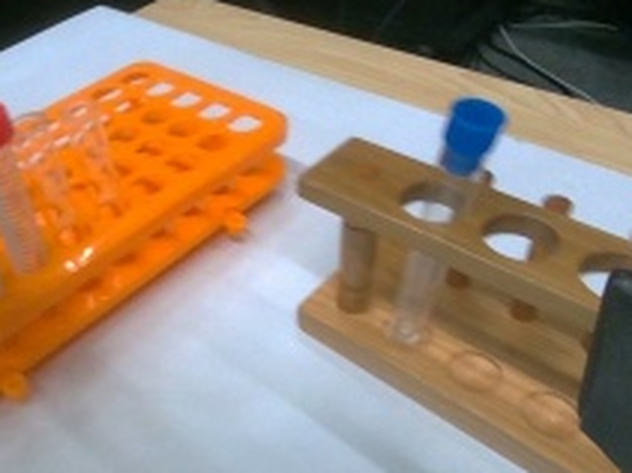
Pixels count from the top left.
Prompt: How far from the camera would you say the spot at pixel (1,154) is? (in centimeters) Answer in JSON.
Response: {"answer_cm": 21.9}

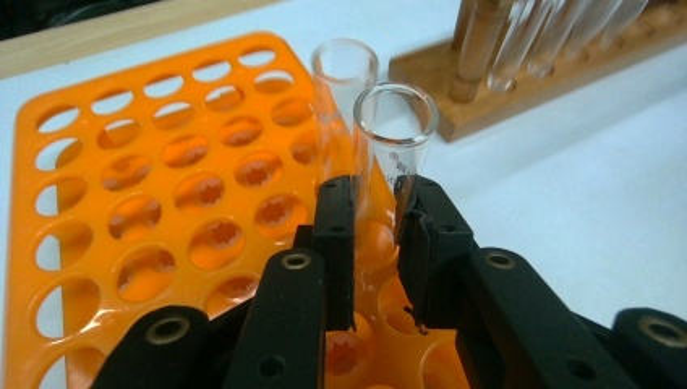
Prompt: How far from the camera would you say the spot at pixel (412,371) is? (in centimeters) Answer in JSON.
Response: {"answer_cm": 8.4}

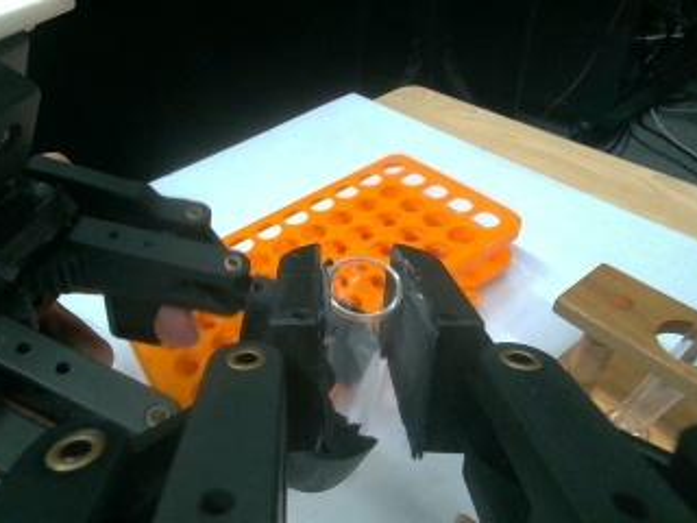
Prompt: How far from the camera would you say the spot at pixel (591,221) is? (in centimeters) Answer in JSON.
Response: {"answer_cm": 37.7}

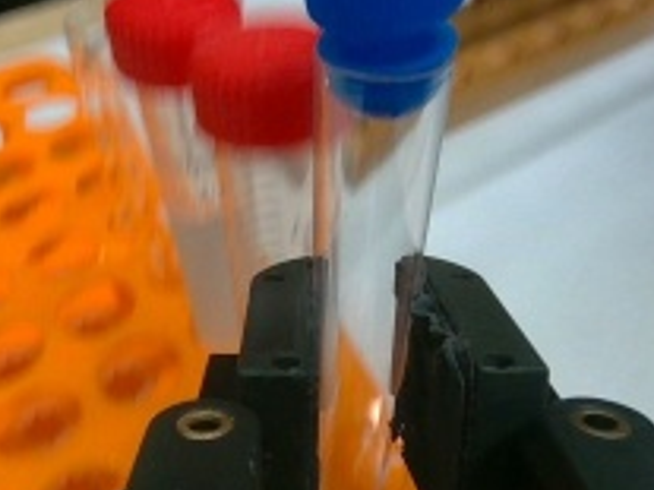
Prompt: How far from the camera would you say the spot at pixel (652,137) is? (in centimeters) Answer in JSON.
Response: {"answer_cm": 28.7}

